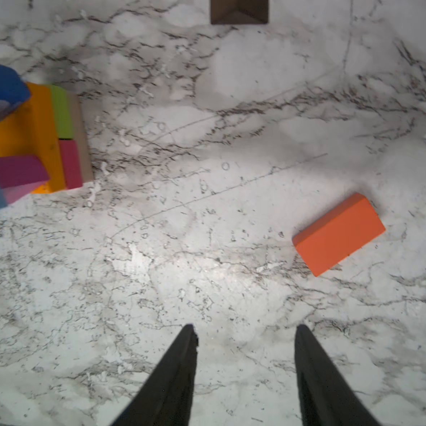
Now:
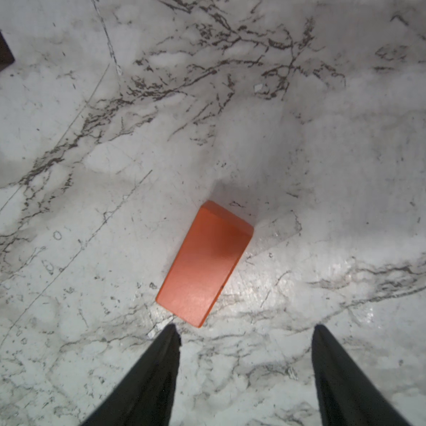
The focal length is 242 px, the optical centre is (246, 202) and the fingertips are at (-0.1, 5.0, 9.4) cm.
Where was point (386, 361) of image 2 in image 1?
[411, 343]
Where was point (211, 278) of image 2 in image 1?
[344, 247]
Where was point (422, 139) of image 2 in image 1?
out of view
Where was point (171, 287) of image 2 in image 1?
[312, 242]
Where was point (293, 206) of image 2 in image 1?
[408, 221]
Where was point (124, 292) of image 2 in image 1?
[256, 231]
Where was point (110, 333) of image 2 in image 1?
[226, 257]
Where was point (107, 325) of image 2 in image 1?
[227, 250]
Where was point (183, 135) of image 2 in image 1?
[362, 141]
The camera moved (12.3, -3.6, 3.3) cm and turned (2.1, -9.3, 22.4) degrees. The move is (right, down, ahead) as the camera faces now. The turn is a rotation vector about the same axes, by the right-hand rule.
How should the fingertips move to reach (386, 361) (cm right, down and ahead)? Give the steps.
Match in image 1: (411, 343)
Lens distortion: small
Without the rotation = (411, 343) rotated by (-2.1, 9.3, -22.4) degrees = (534, 283)
Shift in x = 534 − 386 = 148 px
Pixels from centre = 534 − 246 = 288 px
Depth = (focal length × move right − pixels from centre × move ahead) / shift = (242 × 12.3 − 288 × 3.3) / 148 = (2976.6 − 950.4) / 148 = 2026.2 / 148 = 13.7 cm
Right of the camera ≈ 8.0 cm
Down from the camera ≈ 8.5 cm
From the fingertips = (right, down, depth) − fingertips = (8.0, 8.5, 13.7) − (-0.1, 5.0, 9.4) = (8.1, 3.5, 4.3) cm
Between the fingers? no
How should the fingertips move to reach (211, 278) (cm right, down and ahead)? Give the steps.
Match in image 1: (344, 247)
Lens distortion: small
Without the rotation = (344, 247) rotated by (-2.1, 9.3, -22.4) degrees = (406, 208)
Shift in x = 406 − 211 = 195 px
Pixels from centre = 406 − 246 = 160 px
Depth = (focal length × move right − pixels from centre × move ahead) / shift = (242 × 12.3 − 160 × 3.3) / 195 = (2976.6 − 528) / 195 = 2448.6 / 195 = 12.6 cm
Right of the camera ≈ -1.9 cm
Down from the camera ≈ 3.7 cm
From the fingertips = (right, down, depth) − fingertips = (-1.9, 3.7, 12.6) − (-0.1, 5.0, 9.4) = (-1.8, -1.3, 3.2) cm
Between the fingers? no
